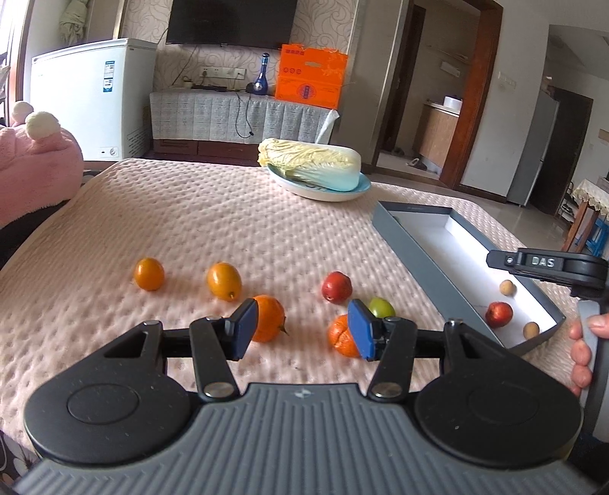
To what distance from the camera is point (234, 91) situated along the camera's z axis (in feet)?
5.924

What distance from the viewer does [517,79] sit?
1.935 m

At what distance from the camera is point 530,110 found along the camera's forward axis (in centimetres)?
212.9

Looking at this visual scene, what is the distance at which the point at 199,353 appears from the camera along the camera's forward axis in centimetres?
7.5

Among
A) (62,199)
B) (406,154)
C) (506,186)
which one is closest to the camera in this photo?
(62,199)

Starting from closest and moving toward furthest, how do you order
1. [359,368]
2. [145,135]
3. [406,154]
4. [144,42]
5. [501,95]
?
[359,368], [144,42], [145,135], [501,95], [406,154]

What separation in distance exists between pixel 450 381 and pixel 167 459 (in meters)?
0.065

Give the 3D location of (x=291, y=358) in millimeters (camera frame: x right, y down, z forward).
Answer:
(-10, 99, 222)

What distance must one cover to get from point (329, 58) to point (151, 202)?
154.5 centimetres

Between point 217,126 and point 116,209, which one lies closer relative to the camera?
point 116,209

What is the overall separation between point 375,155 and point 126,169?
2.141m

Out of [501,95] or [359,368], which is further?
[501,95]

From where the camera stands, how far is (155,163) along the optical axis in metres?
0.531

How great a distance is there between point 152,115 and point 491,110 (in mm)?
2939

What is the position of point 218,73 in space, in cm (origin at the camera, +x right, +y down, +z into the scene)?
(-64.5, -125.2, 182.0)

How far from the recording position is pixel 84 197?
0.361m

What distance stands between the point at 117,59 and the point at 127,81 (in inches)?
6.57

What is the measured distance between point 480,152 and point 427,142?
909mm

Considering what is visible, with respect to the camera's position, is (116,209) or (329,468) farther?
(116,209)

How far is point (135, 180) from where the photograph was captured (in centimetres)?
45.2

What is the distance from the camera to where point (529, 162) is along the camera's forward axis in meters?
2.516

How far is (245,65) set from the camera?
1.819 metres

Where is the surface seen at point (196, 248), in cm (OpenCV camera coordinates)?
(-12.7, 1.2, 32.4)
